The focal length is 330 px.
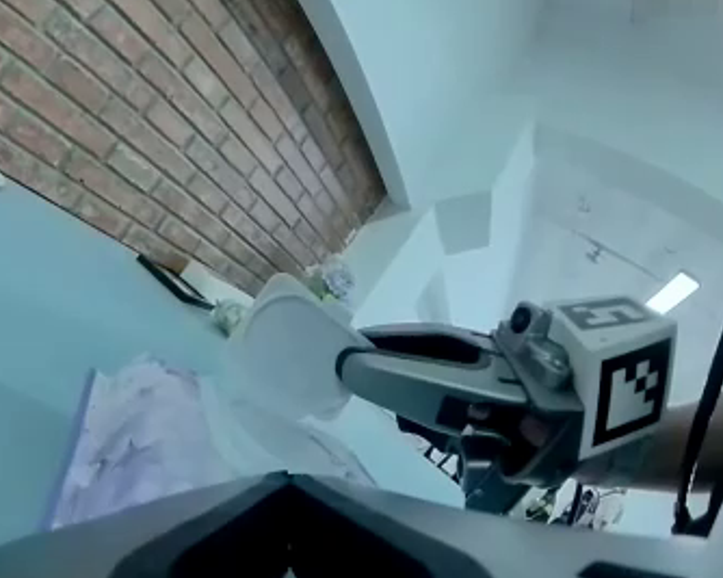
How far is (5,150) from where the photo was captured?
326mm

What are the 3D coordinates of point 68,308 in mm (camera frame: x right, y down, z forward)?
(-257, 14, 217)

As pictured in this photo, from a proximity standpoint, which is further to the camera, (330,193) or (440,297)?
(440,297)

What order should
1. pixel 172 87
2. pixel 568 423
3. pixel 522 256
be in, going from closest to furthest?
pixel 568 423 < pixel 172 87 < pixel 522 256

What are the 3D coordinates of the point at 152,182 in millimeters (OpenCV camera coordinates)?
(-430, -235, 586)

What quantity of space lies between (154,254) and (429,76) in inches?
38.51

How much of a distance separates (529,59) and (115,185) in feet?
6.383

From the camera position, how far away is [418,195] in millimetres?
1253

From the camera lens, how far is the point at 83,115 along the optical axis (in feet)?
1.372

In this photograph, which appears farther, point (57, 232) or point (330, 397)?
point (57, 232)

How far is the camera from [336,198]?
110.1 cm

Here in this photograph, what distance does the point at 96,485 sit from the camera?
7.0 cm

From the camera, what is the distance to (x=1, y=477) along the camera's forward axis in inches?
2.64

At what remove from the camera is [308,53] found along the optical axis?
0.746 m

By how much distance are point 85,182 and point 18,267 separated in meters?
0.390

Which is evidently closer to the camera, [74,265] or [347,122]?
[74,265]

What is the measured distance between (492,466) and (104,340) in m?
0.313

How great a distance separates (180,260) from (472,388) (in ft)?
2.495

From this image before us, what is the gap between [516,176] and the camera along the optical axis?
1401 mm

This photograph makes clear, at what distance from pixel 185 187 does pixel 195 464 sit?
2.353ft

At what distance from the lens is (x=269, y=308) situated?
6.95 inches

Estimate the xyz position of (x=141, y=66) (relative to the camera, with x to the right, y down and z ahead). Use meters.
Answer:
(-0.387, -0.436, 0.464)

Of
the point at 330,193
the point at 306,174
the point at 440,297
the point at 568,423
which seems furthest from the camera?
the point at 440,297
